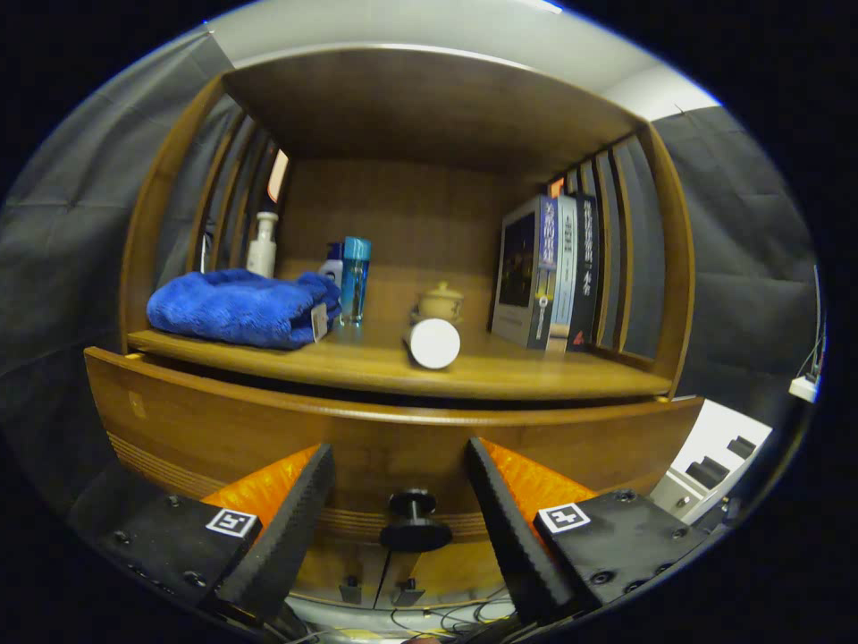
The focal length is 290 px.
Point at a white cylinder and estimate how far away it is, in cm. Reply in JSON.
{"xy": [430, 336], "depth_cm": 22.2}
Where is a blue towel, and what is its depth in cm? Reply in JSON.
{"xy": [239, 307], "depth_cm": 20.9}
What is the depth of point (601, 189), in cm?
32.8
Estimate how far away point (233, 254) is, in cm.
37.4
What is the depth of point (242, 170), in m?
0.326
